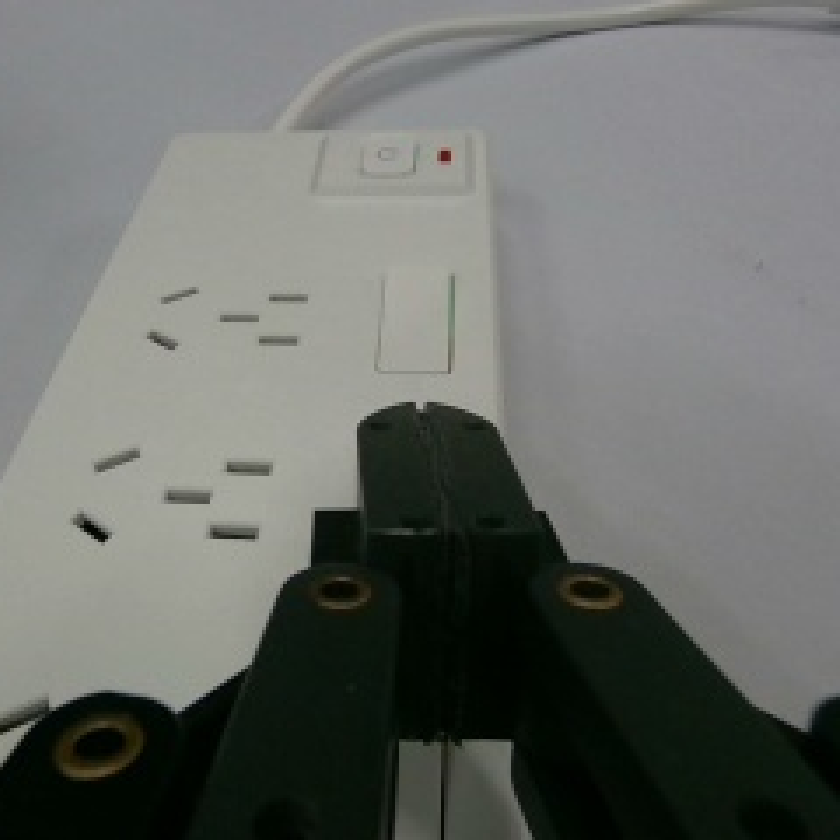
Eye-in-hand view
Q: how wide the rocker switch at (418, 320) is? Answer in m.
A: Looks like 0.013 m.
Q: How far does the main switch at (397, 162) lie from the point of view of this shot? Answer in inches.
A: I'd say 7.2 in.
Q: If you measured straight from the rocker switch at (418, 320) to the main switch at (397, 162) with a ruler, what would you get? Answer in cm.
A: That's roughly 5.5 cm.
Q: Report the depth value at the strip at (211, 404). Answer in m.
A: It's roughly 0.137 m from the lens.
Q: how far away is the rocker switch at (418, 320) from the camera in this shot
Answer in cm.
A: 14.7 cm or so.
